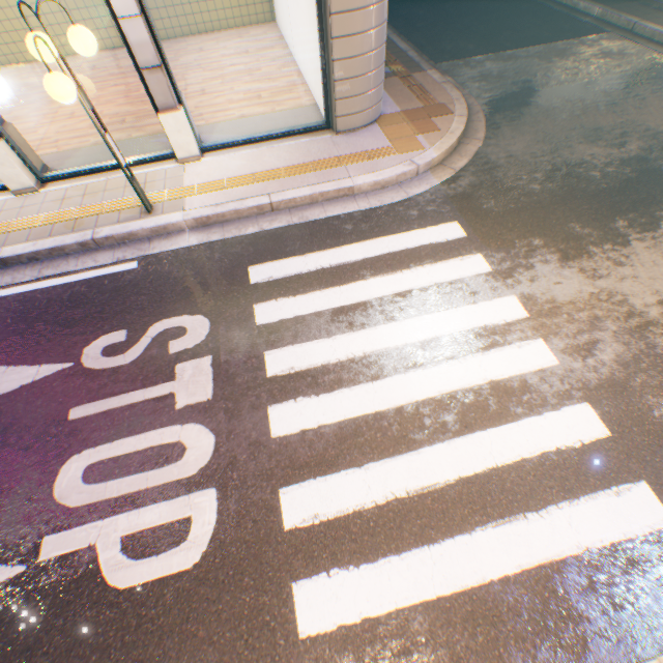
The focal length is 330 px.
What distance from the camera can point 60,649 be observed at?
101 inches

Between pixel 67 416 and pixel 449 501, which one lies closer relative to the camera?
pixel 449 501

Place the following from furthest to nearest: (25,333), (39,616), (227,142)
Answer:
(227,142) → (25,333) → (39,616)

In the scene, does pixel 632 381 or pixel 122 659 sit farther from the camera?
pixel 632 381

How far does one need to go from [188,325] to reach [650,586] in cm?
503

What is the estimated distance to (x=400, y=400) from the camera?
3498 mm

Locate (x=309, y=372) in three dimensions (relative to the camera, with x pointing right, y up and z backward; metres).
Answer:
(-0.25, -0.46, -3.76)

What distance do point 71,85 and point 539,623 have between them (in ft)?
21.6

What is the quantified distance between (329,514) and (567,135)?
7534 millimetres

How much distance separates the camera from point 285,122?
673cm

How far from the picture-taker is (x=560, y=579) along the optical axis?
2.59 meters

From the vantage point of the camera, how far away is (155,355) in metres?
4.03

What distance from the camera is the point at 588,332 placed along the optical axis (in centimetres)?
380

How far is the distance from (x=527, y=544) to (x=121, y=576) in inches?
134

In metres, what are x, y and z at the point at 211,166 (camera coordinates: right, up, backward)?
(-2.16, 2.98, -5.98)

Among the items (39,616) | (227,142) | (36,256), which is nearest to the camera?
(39,616)

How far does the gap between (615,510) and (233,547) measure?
10.8 ft

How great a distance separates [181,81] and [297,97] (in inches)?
134

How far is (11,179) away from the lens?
5.65m

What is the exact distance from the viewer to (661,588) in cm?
252

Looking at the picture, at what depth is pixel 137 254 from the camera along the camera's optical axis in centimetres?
508

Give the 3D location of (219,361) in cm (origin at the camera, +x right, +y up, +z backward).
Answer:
(-133, -35, -393)
